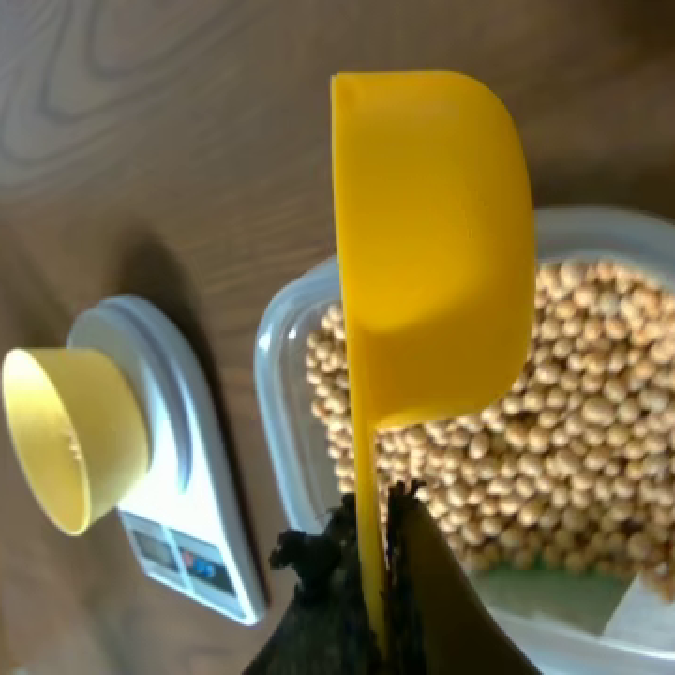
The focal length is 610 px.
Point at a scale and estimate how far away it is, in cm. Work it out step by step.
Position in the image: (179, 509)
Edges: (117, 298), (211, 606)
Span in pixels = √((211 - 117)² + (606 - 298)²) = 322 px
Real span ≈ 22.1 cm
Depth = focal length · real span / span in pixels = 610 · 22.1 / 322 = 41.9 cm
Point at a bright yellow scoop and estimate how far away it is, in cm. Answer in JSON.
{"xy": [441, 259], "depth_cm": 9.4}
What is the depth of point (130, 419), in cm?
36.1
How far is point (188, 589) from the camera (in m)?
0.439
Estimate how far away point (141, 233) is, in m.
0.401
